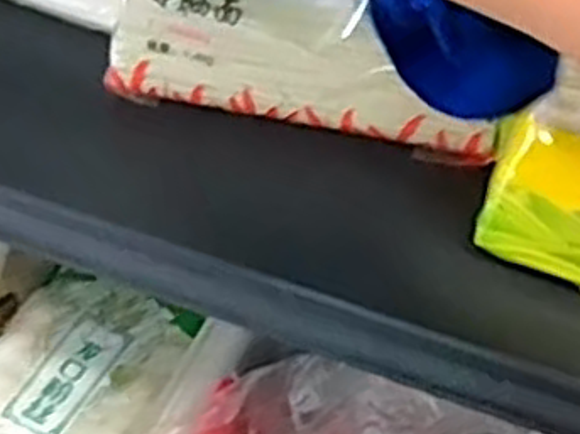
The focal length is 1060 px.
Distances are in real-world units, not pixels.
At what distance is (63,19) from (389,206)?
0.26 meters

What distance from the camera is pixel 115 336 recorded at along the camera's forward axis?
79.8cm

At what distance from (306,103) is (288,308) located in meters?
0.12

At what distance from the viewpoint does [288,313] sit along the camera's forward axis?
58.4cm

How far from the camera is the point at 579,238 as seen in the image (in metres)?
0.55

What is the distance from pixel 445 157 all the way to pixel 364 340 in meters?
0.13

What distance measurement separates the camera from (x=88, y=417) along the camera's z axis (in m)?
0.75

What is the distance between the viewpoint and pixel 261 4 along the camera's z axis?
0.60m

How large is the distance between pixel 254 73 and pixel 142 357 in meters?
0.26

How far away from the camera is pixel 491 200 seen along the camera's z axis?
0.56 metres

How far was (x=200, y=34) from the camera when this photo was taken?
2.015 feet

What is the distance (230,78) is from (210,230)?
0.309 ft

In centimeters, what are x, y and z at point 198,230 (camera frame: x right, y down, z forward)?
(-5.6, 0.8, 64.8)

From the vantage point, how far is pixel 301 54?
61.0cm

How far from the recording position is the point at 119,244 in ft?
1.96

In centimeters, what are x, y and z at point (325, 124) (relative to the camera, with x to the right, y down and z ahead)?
(2.1, -5.5, 63.1)

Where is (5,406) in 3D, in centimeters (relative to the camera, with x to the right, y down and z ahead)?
(-20.4, 13.6, 75.5)

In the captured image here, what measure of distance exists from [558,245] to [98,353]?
1.220 feet
